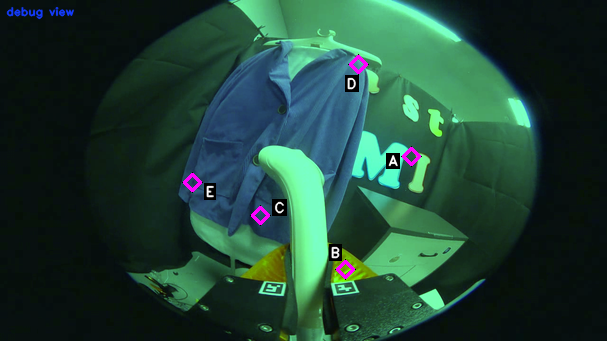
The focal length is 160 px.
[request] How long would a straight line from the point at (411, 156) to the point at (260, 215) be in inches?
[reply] 38.7
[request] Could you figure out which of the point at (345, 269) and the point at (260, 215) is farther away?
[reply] point at (260, 215)
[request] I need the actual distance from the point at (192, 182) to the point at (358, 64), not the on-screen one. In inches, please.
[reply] 22.0
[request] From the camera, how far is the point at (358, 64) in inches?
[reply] 10.8
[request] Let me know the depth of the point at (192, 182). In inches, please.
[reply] 13.2
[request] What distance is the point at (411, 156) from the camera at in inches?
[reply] 33.5
